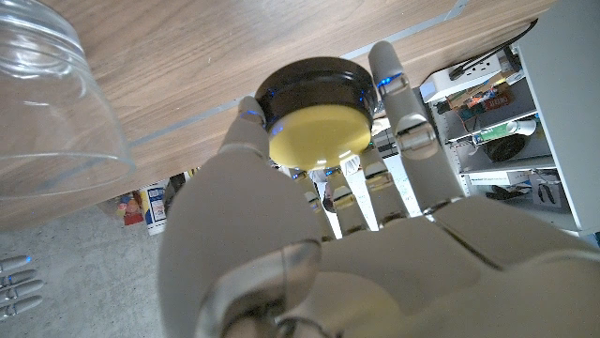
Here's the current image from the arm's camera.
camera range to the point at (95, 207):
92.2 centimetres
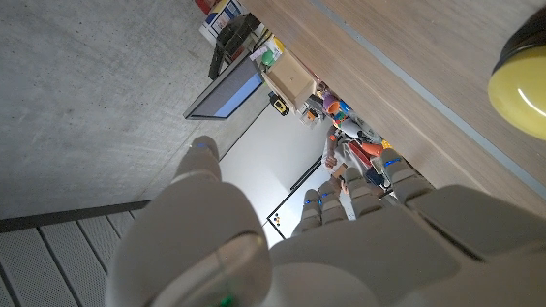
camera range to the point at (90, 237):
142.0 centimetres
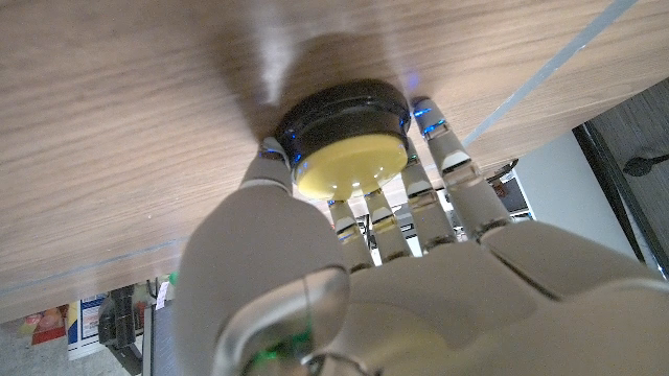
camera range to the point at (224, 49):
6.9 centimetres
